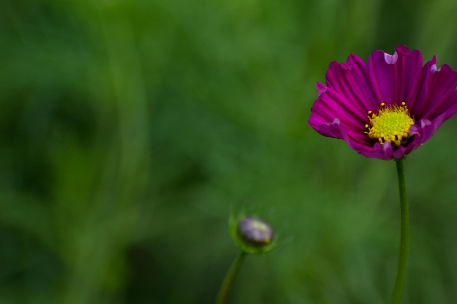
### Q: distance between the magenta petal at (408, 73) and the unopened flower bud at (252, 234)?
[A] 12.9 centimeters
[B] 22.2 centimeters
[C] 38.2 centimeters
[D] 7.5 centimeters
[D] 7.5 centimeters

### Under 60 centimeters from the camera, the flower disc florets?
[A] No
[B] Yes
[B] Yes

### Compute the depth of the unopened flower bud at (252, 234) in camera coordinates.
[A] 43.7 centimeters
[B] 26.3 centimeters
[B] 26.3 centimeters

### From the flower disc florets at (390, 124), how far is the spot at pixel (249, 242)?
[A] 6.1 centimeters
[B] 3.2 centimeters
[A] 6.1 centimeters

